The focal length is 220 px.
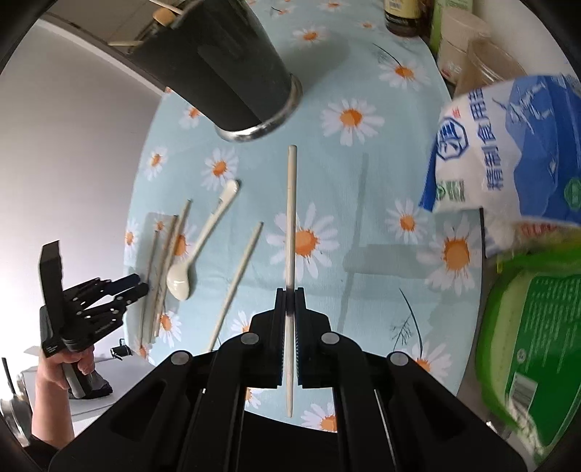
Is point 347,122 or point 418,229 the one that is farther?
point 347,122

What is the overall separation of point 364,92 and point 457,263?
191mm

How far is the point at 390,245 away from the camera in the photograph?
0.552ft

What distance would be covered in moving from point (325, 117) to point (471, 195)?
0.513 ft

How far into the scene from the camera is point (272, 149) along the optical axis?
21.7cm

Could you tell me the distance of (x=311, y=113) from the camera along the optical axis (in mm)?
207

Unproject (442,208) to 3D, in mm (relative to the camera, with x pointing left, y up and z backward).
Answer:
(-127, 26, -151)

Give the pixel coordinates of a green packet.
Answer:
(537, 327)

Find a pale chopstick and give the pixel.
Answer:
(291, 203)

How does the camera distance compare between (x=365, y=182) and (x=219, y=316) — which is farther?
(x=219, y=316)

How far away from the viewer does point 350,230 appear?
18.1 centimetres

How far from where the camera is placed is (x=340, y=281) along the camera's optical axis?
180 millimetres

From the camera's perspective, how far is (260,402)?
0.190 metres

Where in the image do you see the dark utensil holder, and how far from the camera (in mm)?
(232,69), 138 mm

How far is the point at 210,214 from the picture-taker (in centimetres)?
23.2

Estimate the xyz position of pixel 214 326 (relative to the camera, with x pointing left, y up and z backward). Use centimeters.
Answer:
(8.0, -9.3, -21.9)

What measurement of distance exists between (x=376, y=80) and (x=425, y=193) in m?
0.139

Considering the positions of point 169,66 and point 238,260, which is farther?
point 238,260

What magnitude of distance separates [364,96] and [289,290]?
0.679ft

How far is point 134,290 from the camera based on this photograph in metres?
0.235
